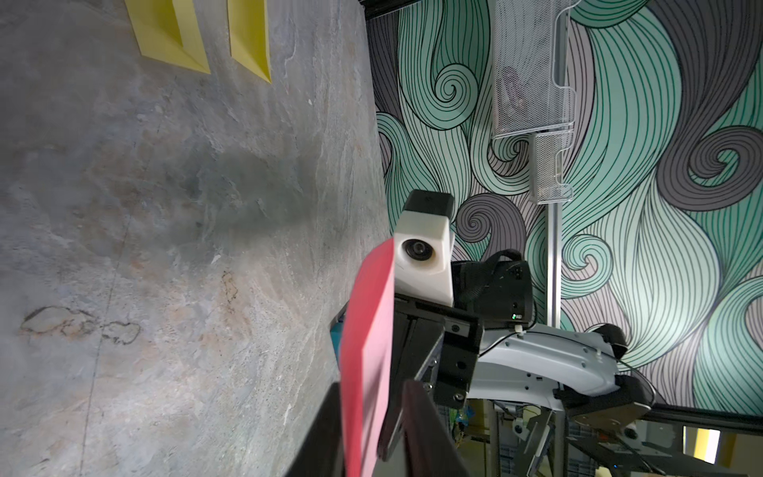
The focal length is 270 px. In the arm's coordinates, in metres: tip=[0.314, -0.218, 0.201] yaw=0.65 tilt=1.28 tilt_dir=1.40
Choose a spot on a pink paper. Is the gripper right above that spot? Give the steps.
Pink paper: pixel (366, 335)
Where the gripper would land: (87, 360)
Error right in the image ≈ -0.026 m, ignoring height (the point only appears right of the landing spot because of the viewpoint)
Error up in the image ≈ 0.020 m
Image right, in the arm's axes = (cos(yaw), sin(yaw)) = (cos(0.65), sin(0.65)) = (0.796, 0.605)
Image up, in the arm's axes = (-sin(yaw), cos(yaw)) = (-0.605, 0.796)
Move = error right × image right + error up × image up = -0.026 × (0.796, 0.605) + 0.020 × (-0.605, 0.796) = (-0.033, 0.000) m
New position = tip + move = (0.314, -0.218) + (-0.033, 0.000) = (0.281, -0.218) m
Distance to move = √((-0.033)² + 0.000²) = 0.033 m
Lined up (within 0.02 m)? 0.033 ≥ 0.02, so no
